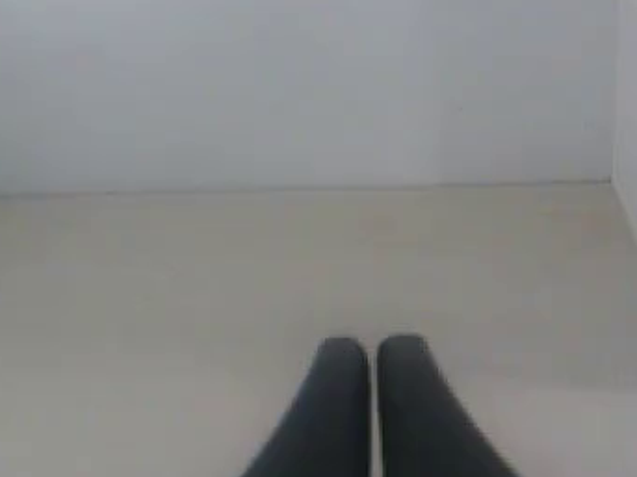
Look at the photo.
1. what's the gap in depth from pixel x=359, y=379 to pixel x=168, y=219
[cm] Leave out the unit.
57.9
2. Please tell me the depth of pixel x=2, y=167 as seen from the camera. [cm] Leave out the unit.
74.0
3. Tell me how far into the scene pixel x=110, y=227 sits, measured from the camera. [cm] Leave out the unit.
68.2
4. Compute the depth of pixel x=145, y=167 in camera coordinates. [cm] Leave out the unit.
72.3
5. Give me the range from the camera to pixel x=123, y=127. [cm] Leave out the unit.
70.9
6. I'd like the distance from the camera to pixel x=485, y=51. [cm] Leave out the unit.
64.2
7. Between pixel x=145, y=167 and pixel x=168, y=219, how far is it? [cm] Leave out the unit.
6.2
